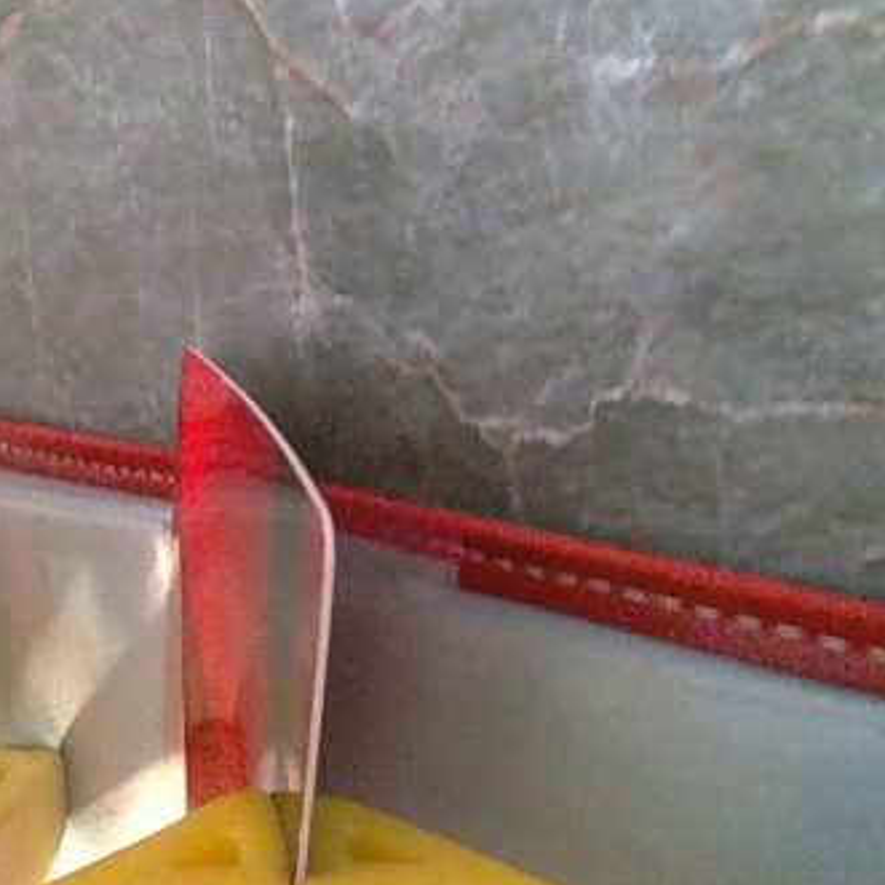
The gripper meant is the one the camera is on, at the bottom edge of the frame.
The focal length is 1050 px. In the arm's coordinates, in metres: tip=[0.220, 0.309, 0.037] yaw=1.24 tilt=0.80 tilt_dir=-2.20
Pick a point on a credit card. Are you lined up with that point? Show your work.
Credit card: at (241, 600)
Spot straight below the gripper: (387, 798)
Error right in the image ~ -0.019 m
Error up in the image ~ 0.016 m
Image right, in the arm's axes = (cos(yaw), sin(yaw)) = (cos(1.24), sin(1.24)) = (0.325, 0.946)
Image up, in the arm's axes = (-sin(yaw), cos(yaw)) = (-0.946, 0.325)
Move = error right * image right + error up * image up = -0.019 * (0.325, 0.946) + 0.016 * (-0.946, 0.325) = (-0.021, -0.013) m
Target = tip + move = (0.220, 0.309) + (-0.021, -0.013) = (0.199, 0.296) m
Length of the move = sqrt((-0.021)**2 + (-0.013)**2) = 0.025 m
Lined up (within 0.02 m)? 0.025 >= 0.02, so no
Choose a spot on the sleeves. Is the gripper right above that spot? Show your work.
Sleeves: at (691, 760)
Spot straight below the gripper: (387, 798)
Error right in the image ~ 0.028 m
Error up in the image ~ 0.014 m
Image right, in the arm's axes = (cos(yaw), sin(yaw)) = (cos(1.24), sin(1.24)) = (0.325, 0.946)
Image up, in the arm's axes = (-sin(yaw), cos(yaw)) = (-0.946, 0.325)
Move = error right * image right + error up * image up = 0.028 * (0.325, 0.946) + 0.014 * (-0.946, 0.325) = (-0.004, 0.031) m
Target = tip + move = (0.220, 0.309) + (-0.004, 0.031) = (0.216, 0.340) m
Length of the move = sqrt((-0.004)**2 + 0.031**2) = 0.031 m
Lined up (within 0.02 m)? 0.031 >= 0.02, so no
